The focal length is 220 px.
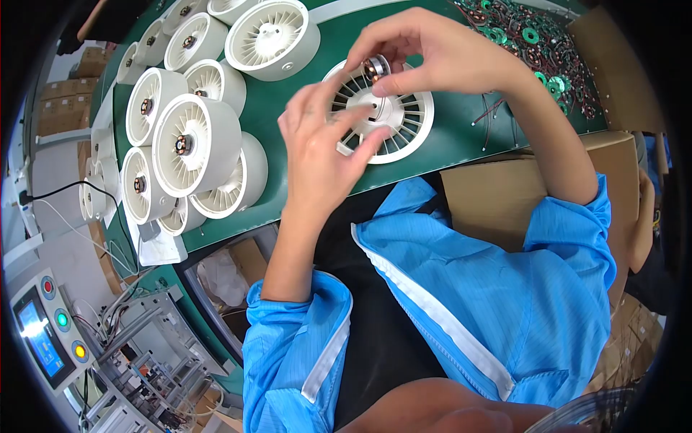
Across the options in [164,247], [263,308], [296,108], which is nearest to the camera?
[296,108]

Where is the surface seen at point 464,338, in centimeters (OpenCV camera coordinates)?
(10.6, 9.8, 15.0)

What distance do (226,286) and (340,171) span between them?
0.94 metres

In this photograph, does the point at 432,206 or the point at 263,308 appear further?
the point at 432,206

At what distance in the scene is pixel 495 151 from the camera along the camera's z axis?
26.2cm

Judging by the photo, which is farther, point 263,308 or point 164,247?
point 164,247

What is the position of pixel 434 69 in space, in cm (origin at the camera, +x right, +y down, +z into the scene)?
(7.1, -11.8, 12.7)

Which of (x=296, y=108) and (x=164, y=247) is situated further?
(x=164, y=247)

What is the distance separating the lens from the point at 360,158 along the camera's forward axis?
0.23 m

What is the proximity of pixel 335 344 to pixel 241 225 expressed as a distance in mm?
276

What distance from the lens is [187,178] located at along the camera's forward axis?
0.26 meters

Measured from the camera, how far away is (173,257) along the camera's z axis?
0.42 m

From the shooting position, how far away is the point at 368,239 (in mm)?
324

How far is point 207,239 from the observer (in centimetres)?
41.0

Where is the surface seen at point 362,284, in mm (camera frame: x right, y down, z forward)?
(30, 87, 309)

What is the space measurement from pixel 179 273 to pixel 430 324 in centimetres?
60.5

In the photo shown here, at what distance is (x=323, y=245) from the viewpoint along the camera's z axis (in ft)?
1.64

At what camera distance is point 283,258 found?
288 millimetres

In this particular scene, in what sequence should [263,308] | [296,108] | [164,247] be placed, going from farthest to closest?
[164,247] > [263,308] > [296,108]

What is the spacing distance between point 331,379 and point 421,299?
0.397 ft

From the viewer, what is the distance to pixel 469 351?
141 millimetres

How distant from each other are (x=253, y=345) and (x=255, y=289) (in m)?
0.11

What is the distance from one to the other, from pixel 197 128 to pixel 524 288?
439 millimetres
